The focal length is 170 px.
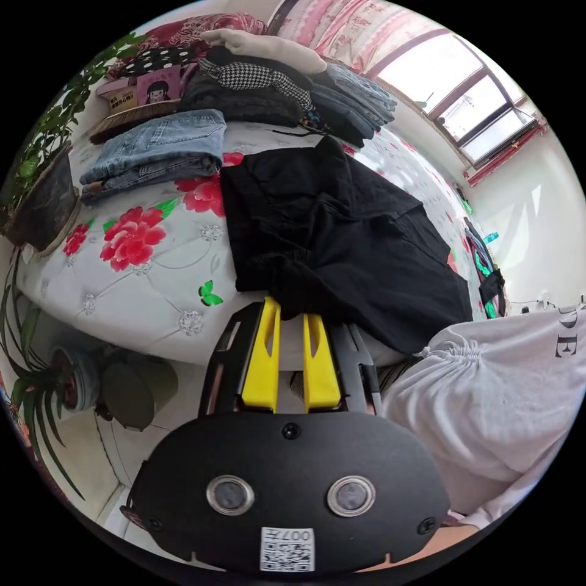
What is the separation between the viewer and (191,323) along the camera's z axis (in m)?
0.215

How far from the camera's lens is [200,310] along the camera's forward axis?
0.731 feet

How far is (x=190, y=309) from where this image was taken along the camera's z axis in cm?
21.8

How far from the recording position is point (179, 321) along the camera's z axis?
210 millimetres

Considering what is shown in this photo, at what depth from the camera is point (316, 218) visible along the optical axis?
0.977 feet

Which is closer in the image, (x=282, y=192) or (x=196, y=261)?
(x=196, y=261)

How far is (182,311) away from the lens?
0.214m

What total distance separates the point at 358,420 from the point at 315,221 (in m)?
0.307

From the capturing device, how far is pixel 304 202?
1.027 feet

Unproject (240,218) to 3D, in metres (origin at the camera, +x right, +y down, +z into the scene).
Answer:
(-0.096, -0.138, 0.276)

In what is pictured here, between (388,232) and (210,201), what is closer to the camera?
(210,201)

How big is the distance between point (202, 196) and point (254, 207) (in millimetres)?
113

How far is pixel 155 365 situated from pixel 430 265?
139.2 cm

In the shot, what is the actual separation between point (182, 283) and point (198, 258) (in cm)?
4.8

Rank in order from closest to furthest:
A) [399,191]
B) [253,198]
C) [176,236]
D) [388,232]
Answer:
[176,236] → [253,198] → [388,232] → [399,191]

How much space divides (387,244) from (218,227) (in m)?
0.394

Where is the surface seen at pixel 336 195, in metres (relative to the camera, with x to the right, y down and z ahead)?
(0.091, -0.223, 0.333)

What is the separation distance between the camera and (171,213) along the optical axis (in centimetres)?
24.5

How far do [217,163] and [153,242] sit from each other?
7.62 inches

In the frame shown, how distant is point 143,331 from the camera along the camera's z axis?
0.621 feet

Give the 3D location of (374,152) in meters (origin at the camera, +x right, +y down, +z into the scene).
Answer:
(0.396, -0.720, 0.620)

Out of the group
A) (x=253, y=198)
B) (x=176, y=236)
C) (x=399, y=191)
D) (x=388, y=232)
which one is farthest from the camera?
(x=399, y=191)

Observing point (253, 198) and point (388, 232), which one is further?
point (388, 232)
